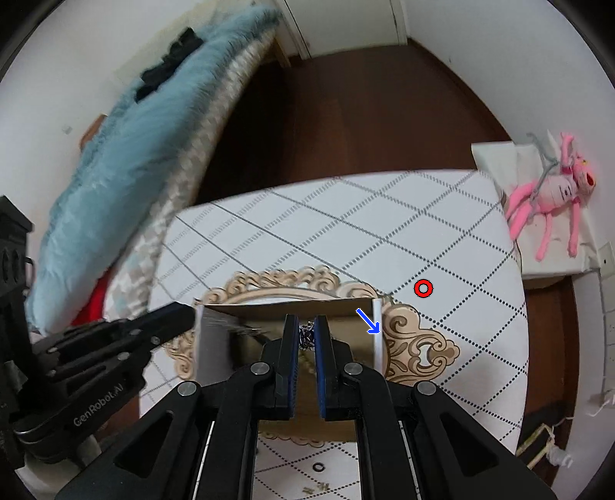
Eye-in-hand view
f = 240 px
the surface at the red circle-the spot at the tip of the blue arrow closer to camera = the spot at the tip of the blue arrow
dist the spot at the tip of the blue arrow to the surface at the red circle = 9.9 centimetres
